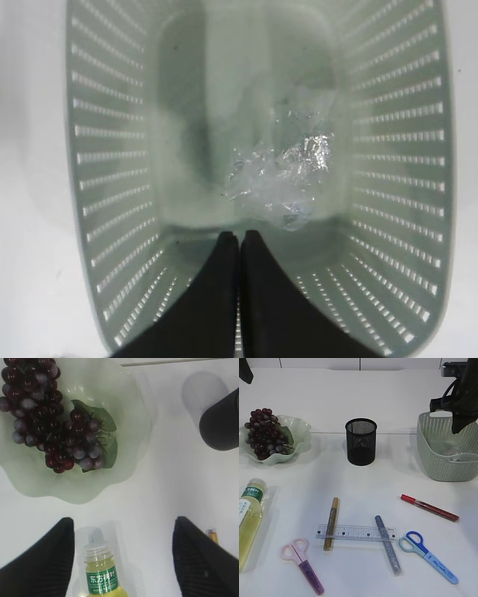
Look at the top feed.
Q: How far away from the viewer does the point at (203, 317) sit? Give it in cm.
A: 7.2 centimetres
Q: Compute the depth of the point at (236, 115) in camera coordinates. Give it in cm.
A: 23.8 centimetres
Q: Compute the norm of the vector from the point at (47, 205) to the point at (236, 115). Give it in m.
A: 0.136 metres
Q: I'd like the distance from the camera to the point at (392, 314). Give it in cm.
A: 17.4 centimetres
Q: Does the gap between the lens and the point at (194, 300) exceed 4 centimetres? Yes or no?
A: yes
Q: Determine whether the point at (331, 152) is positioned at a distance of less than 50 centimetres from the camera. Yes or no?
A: yes
